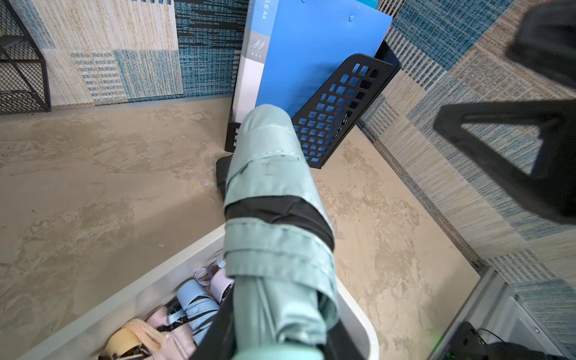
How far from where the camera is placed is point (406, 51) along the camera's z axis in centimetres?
58.0

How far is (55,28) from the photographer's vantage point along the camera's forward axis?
1.126ft

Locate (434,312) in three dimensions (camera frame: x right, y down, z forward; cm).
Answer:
(32.4, 26.8, 41.8)

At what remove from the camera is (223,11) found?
45.8 cm

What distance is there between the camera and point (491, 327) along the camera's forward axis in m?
0.432

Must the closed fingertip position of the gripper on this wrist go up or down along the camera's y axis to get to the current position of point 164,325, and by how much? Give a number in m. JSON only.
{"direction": "down", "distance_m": 0.121}

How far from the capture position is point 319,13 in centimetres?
33.2

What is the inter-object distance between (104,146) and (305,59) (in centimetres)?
42.6

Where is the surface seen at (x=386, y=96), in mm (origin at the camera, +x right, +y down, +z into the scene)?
(354, -240, 659)

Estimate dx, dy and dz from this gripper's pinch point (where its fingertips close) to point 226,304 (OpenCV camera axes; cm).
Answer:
(-1.9, -0.7, -2.3)

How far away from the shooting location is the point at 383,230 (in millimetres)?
490

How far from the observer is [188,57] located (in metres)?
0.491

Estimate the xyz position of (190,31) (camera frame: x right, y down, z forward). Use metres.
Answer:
(-0.197, -0.303, 0.454)

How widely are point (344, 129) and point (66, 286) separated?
522 mm

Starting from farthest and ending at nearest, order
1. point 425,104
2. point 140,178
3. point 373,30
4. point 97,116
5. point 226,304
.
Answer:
point 425,104 > point 97,116 > point 140,178 > point 373,30 > point 226,304

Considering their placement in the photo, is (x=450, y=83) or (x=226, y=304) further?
(x=450, y=83)

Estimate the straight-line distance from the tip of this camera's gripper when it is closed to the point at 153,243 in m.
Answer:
0.326

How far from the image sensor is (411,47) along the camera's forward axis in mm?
567

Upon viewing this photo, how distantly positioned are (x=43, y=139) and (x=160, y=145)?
0.196 meters

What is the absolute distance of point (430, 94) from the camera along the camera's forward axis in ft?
1.825

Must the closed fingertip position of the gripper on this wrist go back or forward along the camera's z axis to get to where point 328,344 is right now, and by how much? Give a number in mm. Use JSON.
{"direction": "back", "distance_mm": 37}

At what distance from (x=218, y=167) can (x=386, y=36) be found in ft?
2.051

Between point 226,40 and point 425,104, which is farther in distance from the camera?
point 425,104

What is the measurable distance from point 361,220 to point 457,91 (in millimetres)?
393

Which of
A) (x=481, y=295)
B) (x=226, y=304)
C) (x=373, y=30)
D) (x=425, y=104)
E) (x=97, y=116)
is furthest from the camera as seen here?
(x=425, y=104)

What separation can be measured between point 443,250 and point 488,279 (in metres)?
0.119

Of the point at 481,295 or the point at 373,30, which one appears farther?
the point at 481,295
